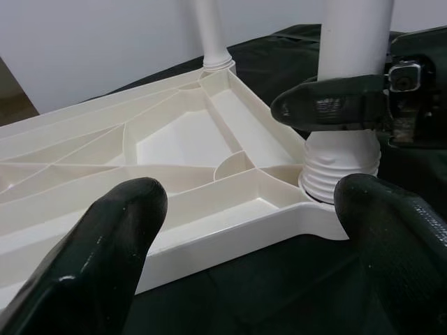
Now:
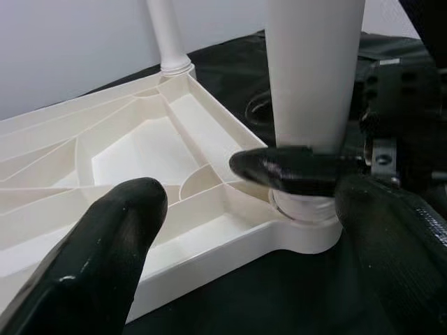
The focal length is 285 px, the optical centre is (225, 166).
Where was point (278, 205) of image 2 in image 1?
[306, 189]
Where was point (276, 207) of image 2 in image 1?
[305, 191]
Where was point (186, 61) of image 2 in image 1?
[227, 58]
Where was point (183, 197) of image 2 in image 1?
[217, 178]
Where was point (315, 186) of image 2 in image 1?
moved
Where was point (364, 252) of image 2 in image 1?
on the gripper
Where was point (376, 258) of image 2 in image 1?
on the gripper
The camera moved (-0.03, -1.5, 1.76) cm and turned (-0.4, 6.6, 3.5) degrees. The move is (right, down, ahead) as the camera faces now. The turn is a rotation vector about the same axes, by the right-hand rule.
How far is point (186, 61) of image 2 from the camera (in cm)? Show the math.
Same point in image 1: (227, 58)
Lens distortion: small
Without the rotation = (227, 58) rotated by (0.4, -6.6, -3.5) degrees = (187, 56)
Disparity in y = 56 − 61 = -5 px, too small to triangulate
Estimated depth ≈ 50.3 cm
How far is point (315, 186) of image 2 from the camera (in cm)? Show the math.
Same point in image 1: it moved, so can't triangulate
Estimated depth ≈ 13.6 cm
